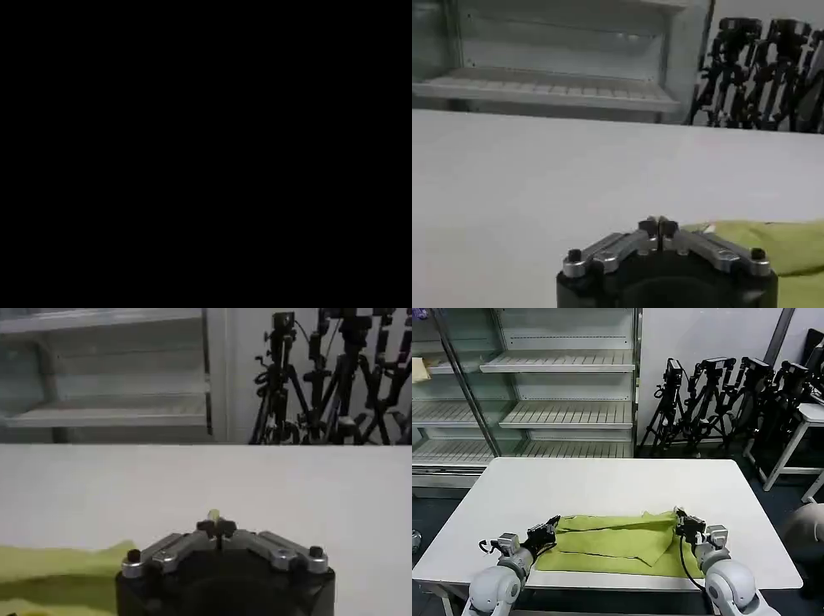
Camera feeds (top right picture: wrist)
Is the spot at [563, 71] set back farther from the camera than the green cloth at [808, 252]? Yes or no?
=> yes
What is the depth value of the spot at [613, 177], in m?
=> 0.373 metres
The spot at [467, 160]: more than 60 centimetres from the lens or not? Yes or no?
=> no
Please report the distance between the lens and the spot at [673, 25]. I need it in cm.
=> 118.6 centimetres
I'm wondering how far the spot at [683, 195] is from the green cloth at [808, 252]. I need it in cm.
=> 14.4 centimetres
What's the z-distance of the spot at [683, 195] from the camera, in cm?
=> 34.4 centimetres
